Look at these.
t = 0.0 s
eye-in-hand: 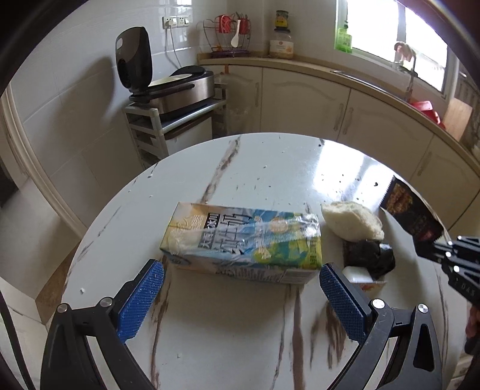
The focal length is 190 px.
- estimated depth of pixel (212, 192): 23.2 centimeters
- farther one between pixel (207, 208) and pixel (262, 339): pixel (207, 208)
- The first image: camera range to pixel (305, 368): 10.6 centimeters
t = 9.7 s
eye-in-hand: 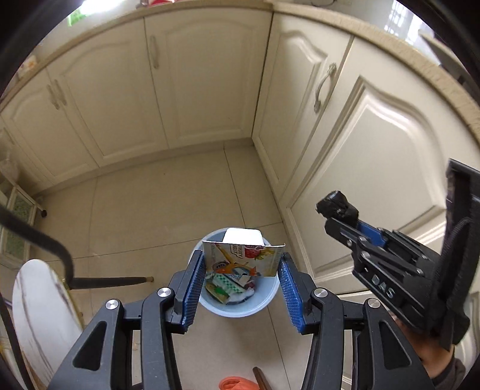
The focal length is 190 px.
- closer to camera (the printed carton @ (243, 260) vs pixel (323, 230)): the printed carton @ (243, 260)
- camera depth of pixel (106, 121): 58.8 centimeters
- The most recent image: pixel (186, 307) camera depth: 7.2 centimeters
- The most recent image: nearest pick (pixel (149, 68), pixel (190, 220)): pixel (149, 68)
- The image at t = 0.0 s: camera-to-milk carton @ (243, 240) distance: 14.2 centimeters
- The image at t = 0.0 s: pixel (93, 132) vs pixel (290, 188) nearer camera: pixel (290, 188)
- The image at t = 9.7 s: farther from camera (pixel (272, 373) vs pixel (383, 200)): pixel (272, 373)
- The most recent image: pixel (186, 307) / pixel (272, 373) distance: 77.5 centimeters
